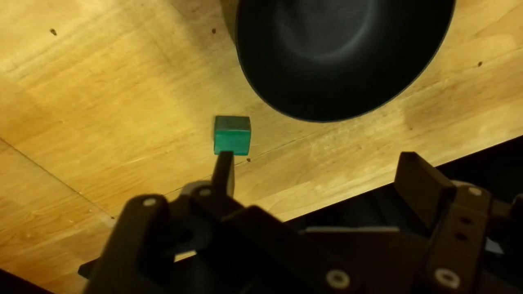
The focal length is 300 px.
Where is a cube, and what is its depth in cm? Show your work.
Position in the image: (232, 135)
Edges: (213, 134), (251, 136)
Apparent size = sqrt((251 - 213)^2 + (136 - 134)^2) = 38 px
Actual size ≈ 4.2 cm
Depth = focal length * actual size / apparent size = 300 * 4.2 / 38 = 33.2 cm
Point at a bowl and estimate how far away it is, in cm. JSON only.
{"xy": [343, 82], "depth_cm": 30.9}
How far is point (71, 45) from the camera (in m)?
0.29
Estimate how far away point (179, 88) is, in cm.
32.1
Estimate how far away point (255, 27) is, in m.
0.27
